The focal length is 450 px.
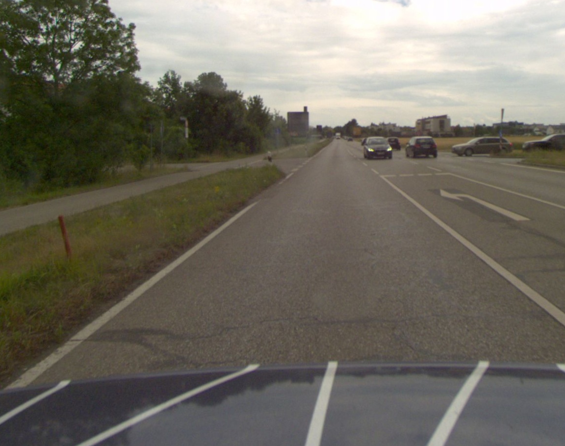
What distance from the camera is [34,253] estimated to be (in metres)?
7.81

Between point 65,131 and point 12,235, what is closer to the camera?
point 12,235

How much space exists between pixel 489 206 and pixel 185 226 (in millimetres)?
6801

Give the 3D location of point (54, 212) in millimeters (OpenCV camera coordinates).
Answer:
(-5760, -377, 12435)

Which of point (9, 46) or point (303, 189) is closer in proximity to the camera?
point (303, 189)

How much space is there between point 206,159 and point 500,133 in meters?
21.8

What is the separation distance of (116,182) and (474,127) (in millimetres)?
32660

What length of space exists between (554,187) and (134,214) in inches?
463

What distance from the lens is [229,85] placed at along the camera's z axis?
42622 mm

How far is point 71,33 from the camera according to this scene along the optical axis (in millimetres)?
18422

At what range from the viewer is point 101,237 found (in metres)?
8.69

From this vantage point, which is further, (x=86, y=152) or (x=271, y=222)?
(x=86, y=152)

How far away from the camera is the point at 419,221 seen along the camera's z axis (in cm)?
870

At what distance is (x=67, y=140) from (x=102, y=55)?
423 centimetres

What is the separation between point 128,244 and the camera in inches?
290

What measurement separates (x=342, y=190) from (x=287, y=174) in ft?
23.6

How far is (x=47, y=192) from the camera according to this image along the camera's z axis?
16172 millimetres

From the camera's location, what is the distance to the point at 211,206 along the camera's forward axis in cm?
1072

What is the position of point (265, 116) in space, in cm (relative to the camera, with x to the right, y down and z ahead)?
(-230, -1609, 6626)

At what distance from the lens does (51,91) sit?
1782cm

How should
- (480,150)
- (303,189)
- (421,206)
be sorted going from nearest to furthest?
(421,206) → (303,189) → (480,150)

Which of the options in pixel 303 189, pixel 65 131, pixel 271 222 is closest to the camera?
pixel 271 222

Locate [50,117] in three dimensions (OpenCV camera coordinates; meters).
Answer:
(-8.36, -3.94, 17.01)
